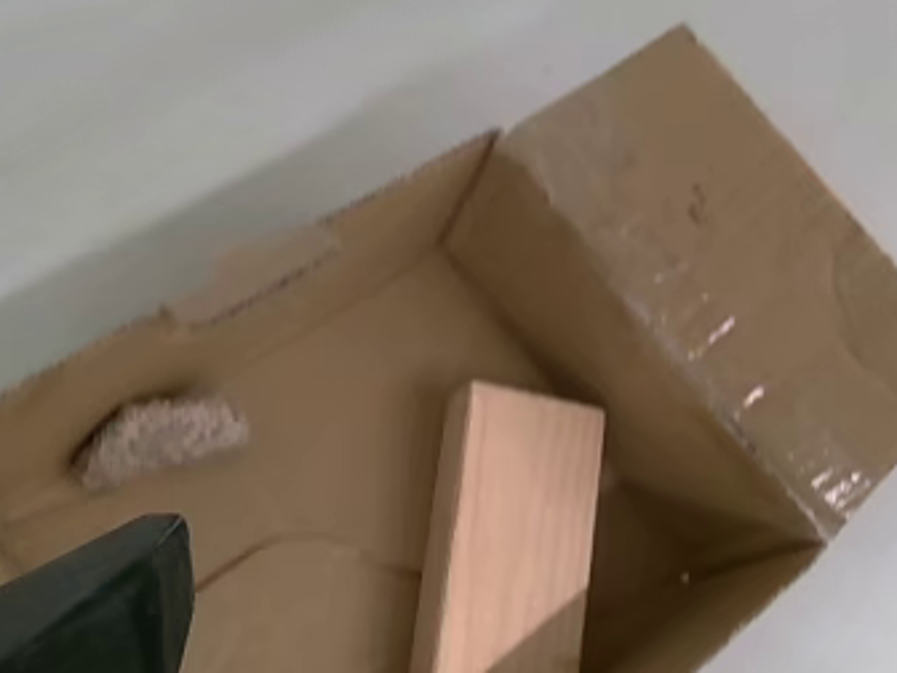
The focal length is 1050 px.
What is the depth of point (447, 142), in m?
0.525
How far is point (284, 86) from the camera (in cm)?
51.0
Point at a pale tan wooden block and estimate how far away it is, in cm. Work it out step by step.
Pixel: (508, 564)
Endpoints: (430, 536), (591, 556)
Size in the image = √((591 - 430)² + (556 - 536)²) = 162 px
Real size ≈ 6.6 cm
Depth = focal length × real size / size in the image = 1050 × 6.6 / 162 = 42.8 cm
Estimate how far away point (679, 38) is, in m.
0.365
